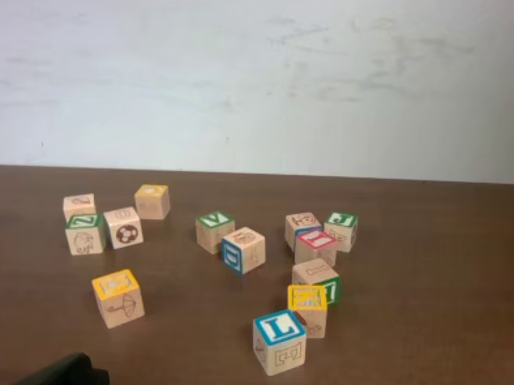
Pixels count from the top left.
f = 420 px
Quick check: width of the blue-faced cube @ (243, 243)? Report lengths in cm.
4.6 centimeters
How wide is the stray cube @ (279, 341), so I know how far to open the claw? Report lengths in cm.
3.9 centimeters
Which is at a greater distance from the camera, the blue-faced cube @ (243, 243) or the stray cube @ (279, 341)?
the blue-faced cube
